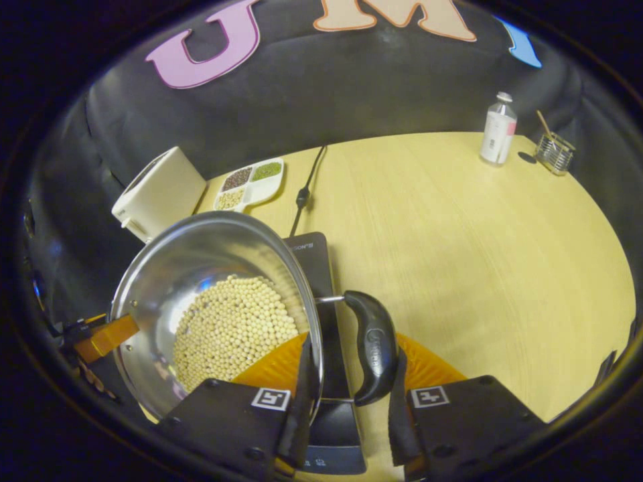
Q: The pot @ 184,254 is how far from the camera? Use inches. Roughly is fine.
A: 8
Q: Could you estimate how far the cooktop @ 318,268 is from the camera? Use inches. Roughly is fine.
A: 9
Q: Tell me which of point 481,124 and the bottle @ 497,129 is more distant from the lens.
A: point 481,124
